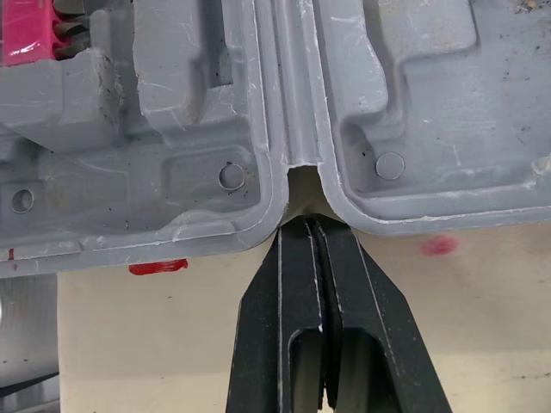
does the camera sit more than 23 cm from the spot at (455, 305)
True or false?
Answer: false
Quick one: depth of the spot at (493, 71) in cm? Reply in plain English.
Answer: The spot at (493, 71) appears at a camera distance of 9.7 cm.
Using depth, how far is the spot at (493, 71) from the spot at (455, 305) in cm? Reply in plain English.
Answer: The spot at (455, 305) lies at a distance from the spot at (493, 71) of about 6.9 cm.
Report the point-to-point distance between the spot at (152, 255) and the spot at (343, 275). (Unit: cm) Reply in plain English.
Answer: Measured point to point, the spot at (152, 255) and the spot at (343, 275) are 4.6 cm apart.
Compute the depth of the spot at (500, 52) in camera coordinates. (Unit: cm) Reply in plain English.
Answer: The depth at the spot at (500, 52) is 9.7 cm.
Depth to the spot at (343, 275), please. (Unit: cm) Reply in plain English.
Answer: From the lens, the spot at (343, 275) is about 6.9 cm away.
